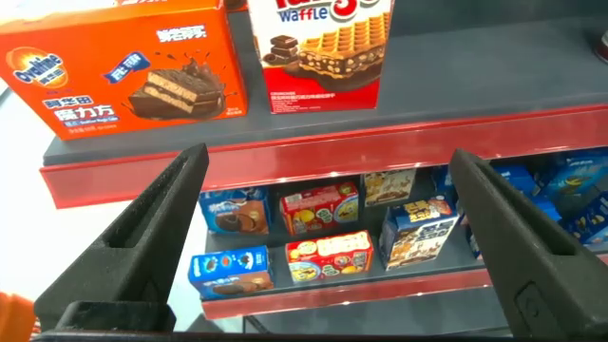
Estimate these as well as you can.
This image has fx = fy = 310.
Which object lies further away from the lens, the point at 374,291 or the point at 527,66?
the point at 374,291

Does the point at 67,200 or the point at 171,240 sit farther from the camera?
the point at 67,200

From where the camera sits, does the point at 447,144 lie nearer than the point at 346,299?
yes

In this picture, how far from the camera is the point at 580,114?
26.4 cm

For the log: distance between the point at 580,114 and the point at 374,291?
40.0 cm

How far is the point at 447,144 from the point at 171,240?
23.3 cm

